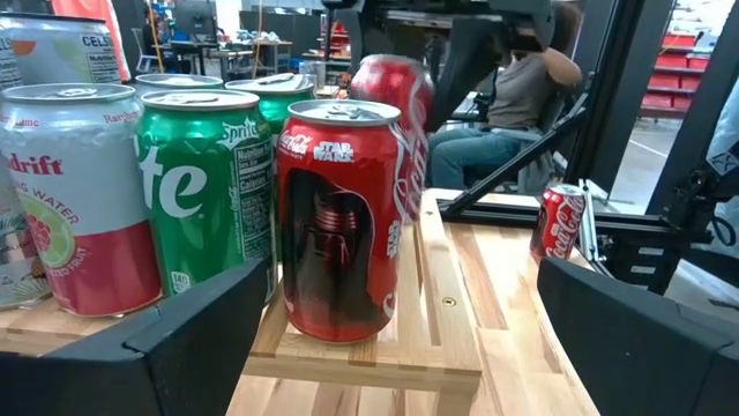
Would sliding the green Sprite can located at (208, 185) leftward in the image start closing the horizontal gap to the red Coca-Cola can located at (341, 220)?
no
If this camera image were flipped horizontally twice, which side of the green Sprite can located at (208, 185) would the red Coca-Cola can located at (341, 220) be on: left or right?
right
